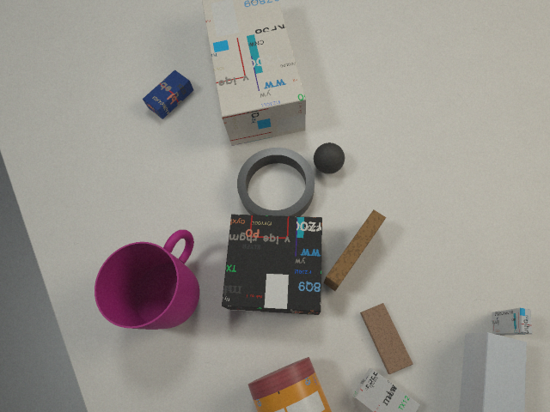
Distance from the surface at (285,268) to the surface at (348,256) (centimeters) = 6.9 centimeters
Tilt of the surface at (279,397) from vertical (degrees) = 81 deg
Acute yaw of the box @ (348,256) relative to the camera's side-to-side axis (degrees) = 53 deg
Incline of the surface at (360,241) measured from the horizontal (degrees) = 0 deg
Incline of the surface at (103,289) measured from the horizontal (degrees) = 90 deg
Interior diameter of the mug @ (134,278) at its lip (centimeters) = 8.0 centimeters
